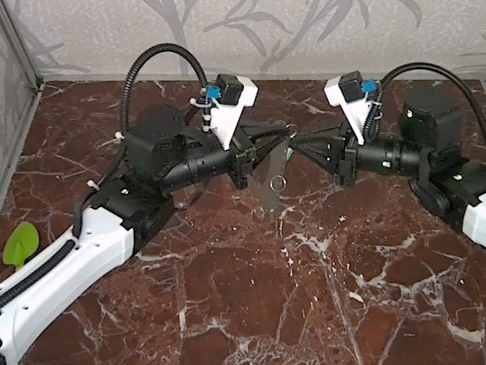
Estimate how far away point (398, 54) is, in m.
1.24
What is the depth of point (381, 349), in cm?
83.4
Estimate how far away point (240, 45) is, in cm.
121.6
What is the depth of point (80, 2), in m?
1.10
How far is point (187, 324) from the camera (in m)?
0.86
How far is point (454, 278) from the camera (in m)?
0.92
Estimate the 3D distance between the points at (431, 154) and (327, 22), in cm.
63.1
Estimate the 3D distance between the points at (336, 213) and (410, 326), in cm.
24.7
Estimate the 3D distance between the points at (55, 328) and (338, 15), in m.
0.88
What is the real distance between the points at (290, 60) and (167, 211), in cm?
73.1
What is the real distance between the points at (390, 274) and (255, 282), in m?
0.26
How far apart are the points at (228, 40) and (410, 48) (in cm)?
45.8
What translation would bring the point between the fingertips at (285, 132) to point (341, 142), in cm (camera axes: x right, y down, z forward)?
7.3, 1.3, -3.5
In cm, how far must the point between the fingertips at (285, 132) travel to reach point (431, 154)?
19.8
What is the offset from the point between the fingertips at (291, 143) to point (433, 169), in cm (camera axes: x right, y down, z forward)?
16.9, 2.9, -10.5
